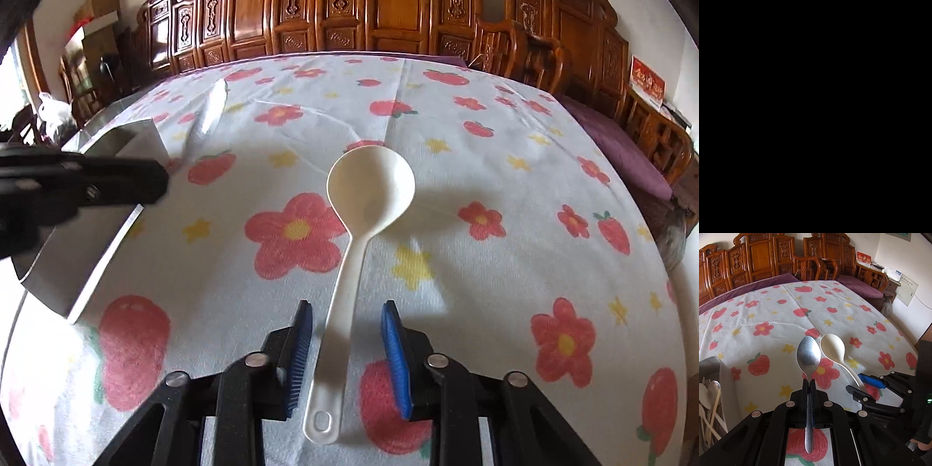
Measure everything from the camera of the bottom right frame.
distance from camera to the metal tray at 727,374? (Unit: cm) 14.6 centimetres or so.
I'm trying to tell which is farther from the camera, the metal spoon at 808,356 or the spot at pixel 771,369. The spot at pixel 771,369 sits farther back.
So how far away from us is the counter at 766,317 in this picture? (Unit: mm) I'd say 293 millimetres.
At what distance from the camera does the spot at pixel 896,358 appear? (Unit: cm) About 25.7 centimetres from the camera.
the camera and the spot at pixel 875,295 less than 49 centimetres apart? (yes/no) No
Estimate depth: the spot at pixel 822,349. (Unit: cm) The depth is 21.5 centimetres.
